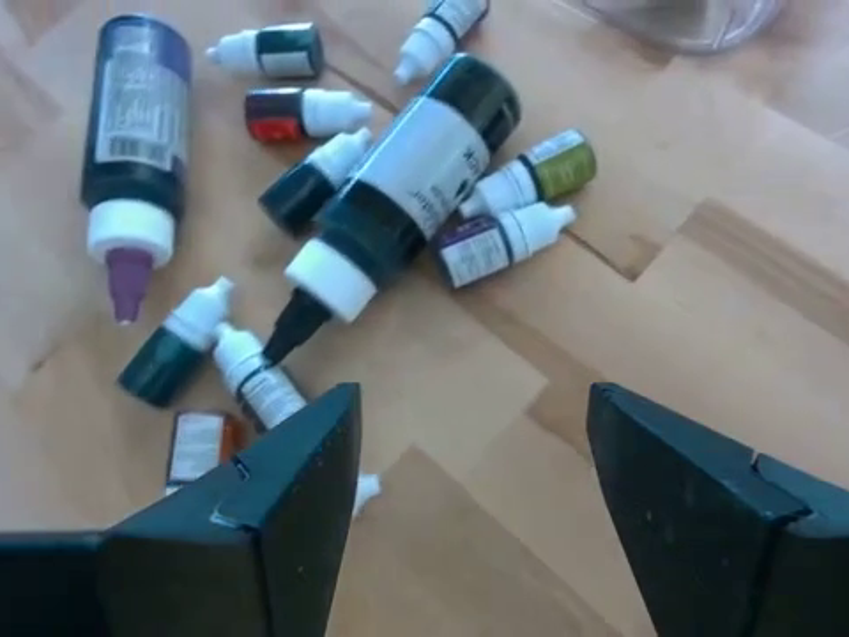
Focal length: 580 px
Operator: What width must the gripper clear to close on the white cap at (x=322, y=273)? No need to be exact.
Robot: 15 millimetres
Operator: distance the white cap at (x=322, y=273) and the printed white label at (x=476, y=257)
a) 49 millimetres b) 29 millimetres
Robot: a
Operator: How long is the white cap at (x=322, y=273) in actual size?
a) 13 millimetres b) 26 millimetres
Robot: b
Operator: Distance of the white cap at (x=322, y=273) from the lens?
a) 107 millimetres b) 176 millimetres
Robot: b
